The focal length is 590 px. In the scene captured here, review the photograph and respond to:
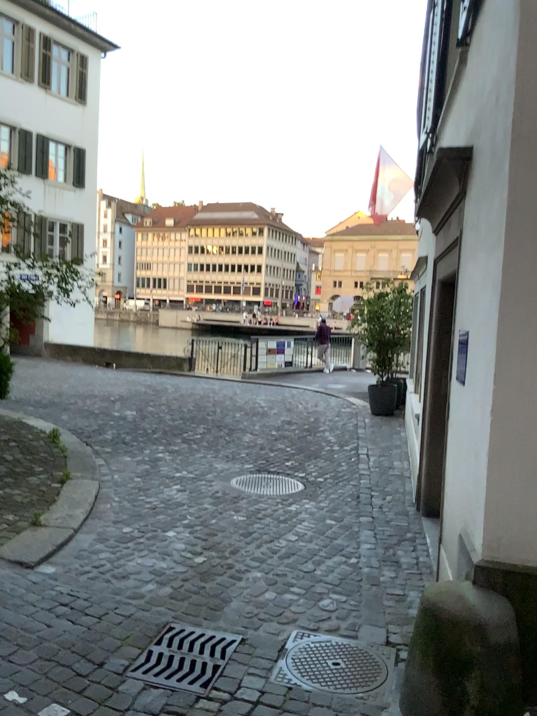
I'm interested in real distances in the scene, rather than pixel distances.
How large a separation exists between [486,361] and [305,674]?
1.59m

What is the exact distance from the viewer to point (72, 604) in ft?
9.96

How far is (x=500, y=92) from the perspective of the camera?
2.41m

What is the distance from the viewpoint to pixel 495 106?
8.11 ft

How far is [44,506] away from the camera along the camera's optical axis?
14.3ft

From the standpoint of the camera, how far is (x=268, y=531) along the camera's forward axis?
4.37 m

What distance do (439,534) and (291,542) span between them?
1089 mm

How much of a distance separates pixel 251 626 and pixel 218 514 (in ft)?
5.28

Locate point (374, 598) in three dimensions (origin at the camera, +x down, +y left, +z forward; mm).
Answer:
(1435, -620, 3434)

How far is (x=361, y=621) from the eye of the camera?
124 inches

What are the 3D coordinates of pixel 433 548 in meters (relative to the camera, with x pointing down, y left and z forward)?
(1.39, -1.17, 4.18)

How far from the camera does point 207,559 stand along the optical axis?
3.79 meters

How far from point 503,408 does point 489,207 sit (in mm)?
851

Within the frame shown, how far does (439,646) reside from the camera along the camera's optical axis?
2254 millimetres

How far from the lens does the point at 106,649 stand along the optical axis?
2.69 m

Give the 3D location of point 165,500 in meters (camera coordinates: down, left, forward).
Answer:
(1.22, 0.83, 4.81)

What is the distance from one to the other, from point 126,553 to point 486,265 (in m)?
2.74
